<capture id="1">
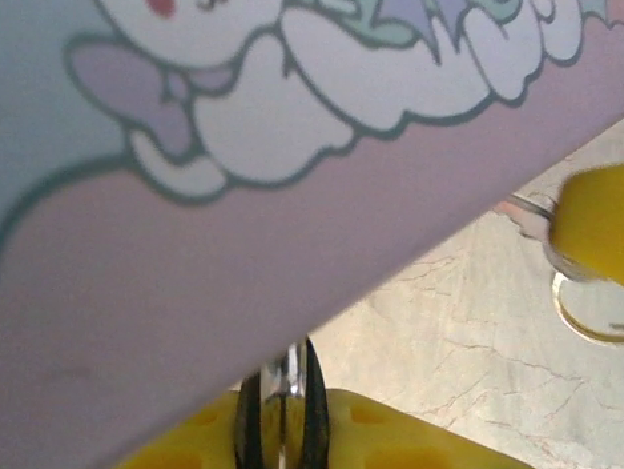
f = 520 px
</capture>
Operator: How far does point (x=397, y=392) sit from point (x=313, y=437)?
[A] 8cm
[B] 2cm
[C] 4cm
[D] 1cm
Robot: [A] 8cm
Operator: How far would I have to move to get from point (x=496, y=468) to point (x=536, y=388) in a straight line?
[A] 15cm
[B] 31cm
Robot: [A] 15cm
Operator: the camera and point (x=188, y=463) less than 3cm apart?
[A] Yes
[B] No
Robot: [B] No
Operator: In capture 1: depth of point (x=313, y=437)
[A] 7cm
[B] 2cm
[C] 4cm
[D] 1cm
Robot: [A] 7cm
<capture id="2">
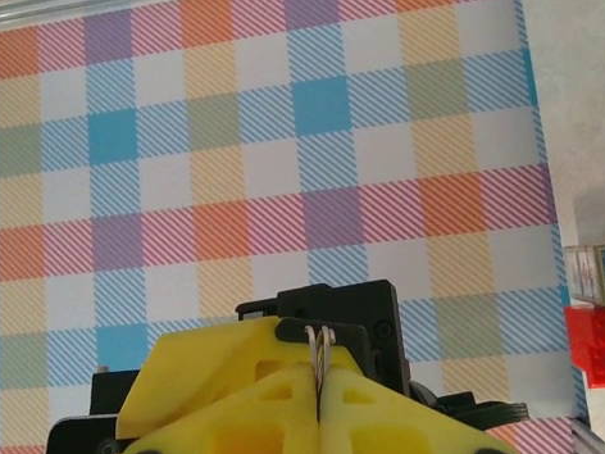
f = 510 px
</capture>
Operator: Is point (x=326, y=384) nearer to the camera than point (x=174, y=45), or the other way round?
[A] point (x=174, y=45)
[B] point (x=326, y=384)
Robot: [B] point (x=326, y=384)
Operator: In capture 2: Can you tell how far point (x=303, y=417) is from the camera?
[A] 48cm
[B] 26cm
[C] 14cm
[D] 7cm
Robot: [D] 7cm
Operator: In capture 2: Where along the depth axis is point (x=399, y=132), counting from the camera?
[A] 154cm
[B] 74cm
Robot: [B] 74cm
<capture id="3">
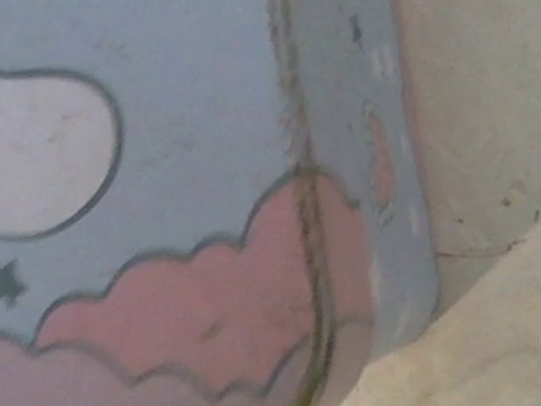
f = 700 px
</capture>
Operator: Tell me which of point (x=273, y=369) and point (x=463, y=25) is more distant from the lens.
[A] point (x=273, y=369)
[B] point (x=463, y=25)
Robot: [B] point (x=463, y=25)
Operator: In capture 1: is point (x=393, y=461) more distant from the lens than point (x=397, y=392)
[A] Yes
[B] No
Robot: [B] No
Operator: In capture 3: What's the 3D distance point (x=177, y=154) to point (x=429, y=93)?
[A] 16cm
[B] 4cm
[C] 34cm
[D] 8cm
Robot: [D] 8cm
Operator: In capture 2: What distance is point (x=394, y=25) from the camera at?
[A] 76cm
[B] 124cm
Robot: [A] 76cm
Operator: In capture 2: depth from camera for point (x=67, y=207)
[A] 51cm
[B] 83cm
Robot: [B] 83cm
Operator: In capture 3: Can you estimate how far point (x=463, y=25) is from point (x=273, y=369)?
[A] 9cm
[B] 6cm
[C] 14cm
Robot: [A] 9cm
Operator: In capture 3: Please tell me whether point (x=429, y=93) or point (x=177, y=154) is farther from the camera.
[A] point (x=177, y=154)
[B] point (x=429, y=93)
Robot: [B] point (x=429, y=93)
